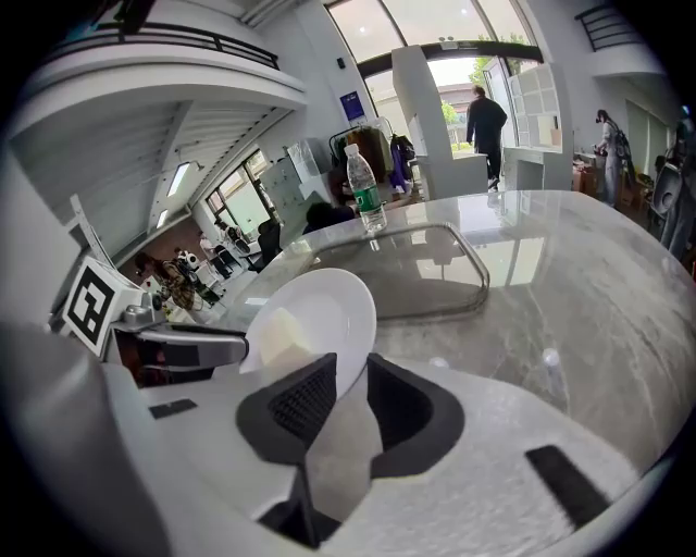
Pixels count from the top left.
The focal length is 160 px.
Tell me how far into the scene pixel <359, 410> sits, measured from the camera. The depth is 0.13 metres.
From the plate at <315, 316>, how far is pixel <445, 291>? 0.18 metres or so.
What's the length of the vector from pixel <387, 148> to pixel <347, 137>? 0.64 metres
